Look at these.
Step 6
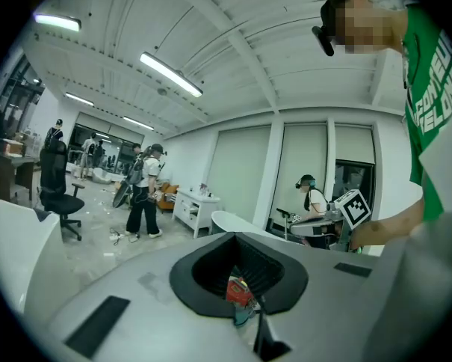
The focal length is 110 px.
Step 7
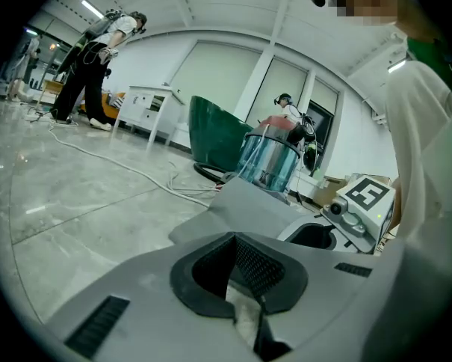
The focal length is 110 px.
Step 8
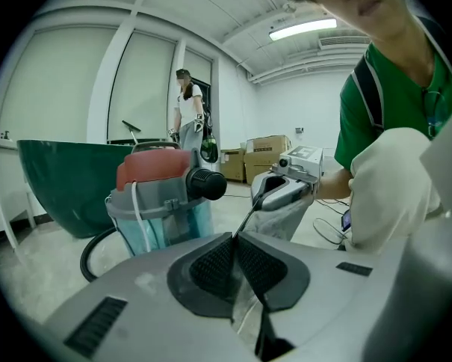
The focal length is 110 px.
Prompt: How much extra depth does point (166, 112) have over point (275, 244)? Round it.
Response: Roughly 1.3 m

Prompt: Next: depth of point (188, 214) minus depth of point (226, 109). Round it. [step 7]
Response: Roughly -1.5 m

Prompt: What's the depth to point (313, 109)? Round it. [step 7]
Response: Roughly 1.7 m

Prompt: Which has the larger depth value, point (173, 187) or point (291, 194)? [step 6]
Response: Point (173, 187)

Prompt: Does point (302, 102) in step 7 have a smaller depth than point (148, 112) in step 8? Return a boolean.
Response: False

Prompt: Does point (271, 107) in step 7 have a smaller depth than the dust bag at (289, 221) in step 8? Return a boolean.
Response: False

